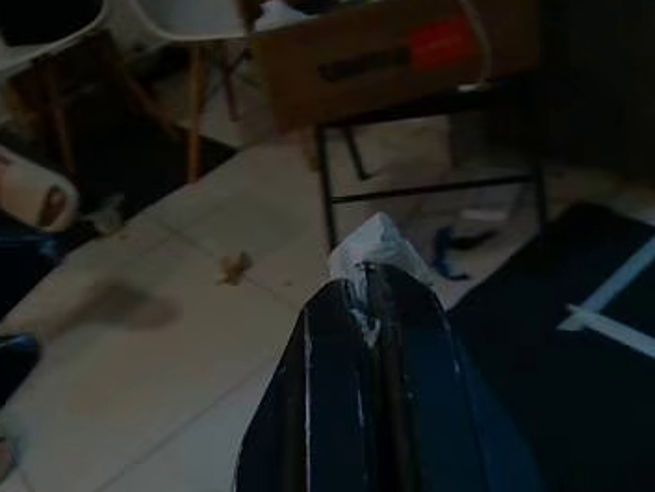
depth reading for the spot at (x=318, y=112): 1.139m
which nearer the spot at (x=370, y=414) vs the spot at (x=379, y=41): the spot at (x=370, y=414)
the spot at (x=307, y=355) distance from viewpoint: 0.086m
the spot at (x=565, y=310) camera distance: 1.205m
measured distance the spot at (x=307, y=355) to the spot at (x=565, y=310): 1.183m
range to the spot at (x=351, y=303): 0.099m
measured depth of the spot at (x=377, y=26): 1.069m
